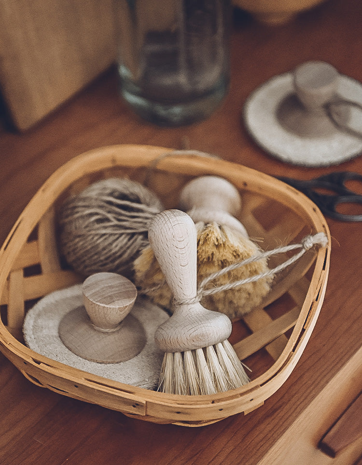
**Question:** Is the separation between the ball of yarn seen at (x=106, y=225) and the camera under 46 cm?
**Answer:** Nope

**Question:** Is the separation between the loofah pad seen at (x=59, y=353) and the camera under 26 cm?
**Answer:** Nope

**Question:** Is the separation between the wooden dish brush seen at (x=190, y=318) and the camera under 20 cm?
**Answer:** Nope

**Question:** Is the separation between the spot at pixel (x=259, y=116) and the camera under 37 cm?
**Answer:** Nope

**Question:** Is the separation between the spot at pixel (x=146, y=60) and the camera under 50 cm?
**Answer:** Nope

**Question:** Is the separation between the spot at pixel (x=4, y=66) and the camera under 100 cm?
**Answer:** Yep

